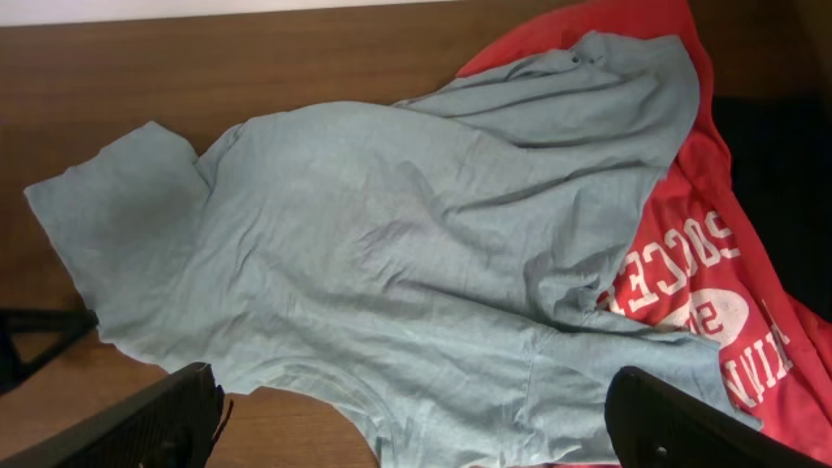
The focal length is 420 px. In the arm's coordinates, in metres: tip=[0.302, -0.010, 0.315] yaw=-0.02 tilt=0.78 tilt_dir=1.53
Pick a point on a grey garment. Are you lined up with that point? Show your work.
Grey garment: at (368, 259)
Where the gripper would land if it went straight down: (407, 387)
Gap right in the image ≈ -0.042 m
Gap up in the image ≈ 0.126 m
Image right, in the arm's axes = (cos(yaw), sin(yaw)) = (cos(-0.02), sin(-0.02)) = (1.000, -0.020)
Image up, in the arm's axes = (-sin(yaw), cos(yaw)) = (0.020, 1.000)
Move = gap right × image right + gap up × image up = -0.042 × (1.000, -0.020) + 0.126 × (0.020, 1.000) = (-0.039, 0.127) m
Target = tip + move = (0.302, -0.010) + (-0.039, 0.127) = (0.263, 0.117) m
Distance to move = √((-0.039)² + 0.127²) = 0.133 m
Lined up (within 0.02 m)? 0.133 ≥ 0.02, so no
